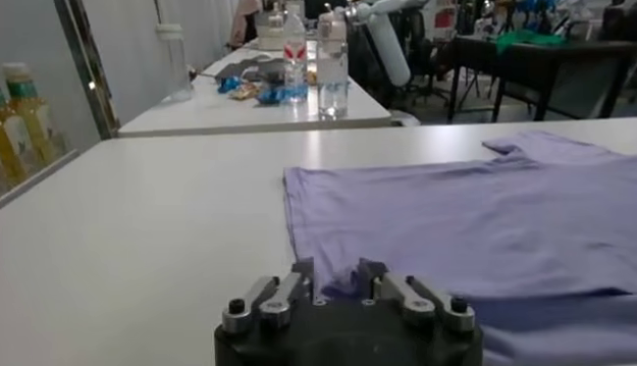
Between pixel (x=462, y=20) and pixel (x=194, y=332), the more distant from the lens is pixel (x=462, y=20).
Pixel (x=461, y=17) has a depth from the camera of 486.9 centimeters.
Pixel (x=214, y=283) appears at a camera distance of 30.8 centimeters.
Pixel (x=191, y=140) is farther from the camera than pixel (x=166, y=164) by 9.5 centimeters.
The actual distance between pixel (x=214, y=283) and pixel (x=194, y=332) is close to 5.1 centimeters.
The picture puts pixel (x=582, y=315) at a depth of 24.1 centimeters.
